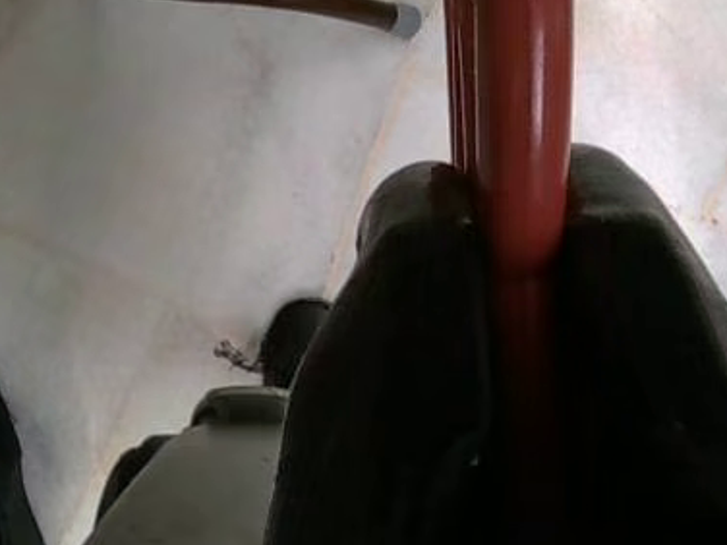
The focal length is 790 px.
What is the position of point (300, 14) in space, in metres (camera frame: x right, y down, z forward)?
(-0.052, -0.213, 0.627)

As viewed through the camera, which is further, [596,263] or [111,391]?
[111,391]

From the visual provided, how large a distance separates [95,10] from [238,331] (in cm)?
29.2

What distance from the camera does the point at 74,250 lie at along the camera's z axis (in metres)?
0.641

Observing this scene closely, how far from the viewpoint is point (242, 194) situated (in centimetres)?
63.3

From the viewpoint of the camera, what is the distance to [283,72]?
0.629 m

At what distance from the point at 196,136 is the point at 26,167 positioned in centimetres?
14.3

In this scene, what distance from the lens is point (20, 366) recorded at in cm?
64.5

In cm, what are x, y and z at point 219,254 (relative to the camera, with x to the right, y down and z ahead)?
(-11.6, -1.6, 63.6)

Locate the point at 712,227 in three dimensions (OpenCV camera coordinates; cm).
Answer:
(28.5, -3.7, 62.6)

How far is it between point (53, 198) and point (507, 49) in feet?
2.083

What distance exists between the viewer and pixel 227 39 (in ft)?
2.070

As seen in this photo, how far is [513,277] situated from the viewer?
0.069 meters

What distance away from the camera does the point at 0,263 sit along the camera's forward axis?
2.111 feet

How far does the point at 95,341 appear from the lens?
2.106 feet

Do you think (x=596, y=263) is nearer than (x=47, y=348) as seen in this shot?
Yes

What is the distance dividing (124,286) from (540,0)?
24.09 inches

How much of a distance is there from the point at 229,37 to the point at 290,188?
0.445 ft

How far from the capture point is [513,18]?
0.214 feet

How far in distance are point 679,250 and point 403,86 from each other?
1.903 ft

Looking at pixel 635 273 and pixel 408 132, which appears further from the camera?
pixel 408 132
